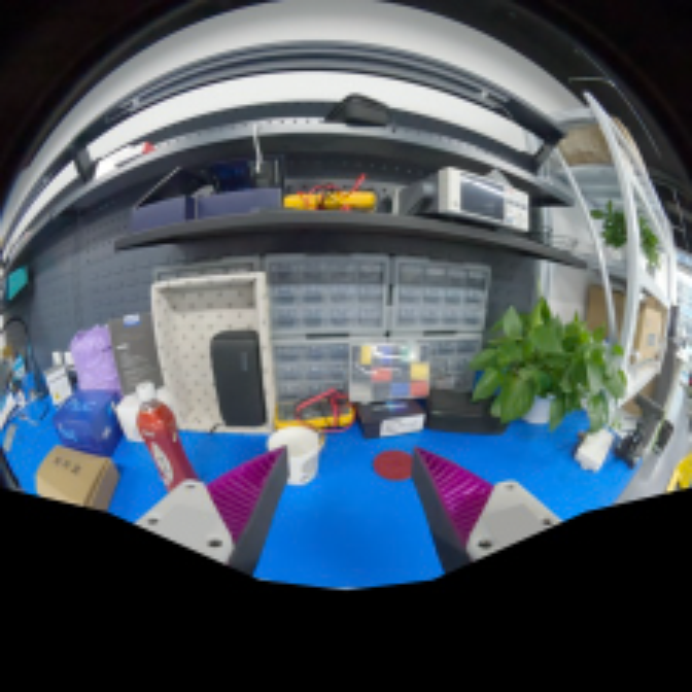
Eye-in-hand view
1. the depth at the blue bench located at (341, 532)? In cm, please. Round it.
Maybe 34 centimeters.
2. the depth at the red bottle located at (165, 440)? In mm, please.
The camera is 307 millimeters from the red bottle located at (165, 440).
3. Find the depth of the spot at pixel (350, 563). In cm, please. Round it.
Approximately 28 centimeters.
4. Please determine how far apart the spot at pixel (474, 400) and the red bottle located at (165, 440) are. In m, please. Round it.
Approximately 0.63 meters.
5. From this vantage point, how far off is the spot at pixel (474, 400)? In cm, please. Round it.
58 centimeters from the camera.
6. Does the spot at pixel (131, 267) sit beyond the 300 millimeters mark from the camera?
Yes.
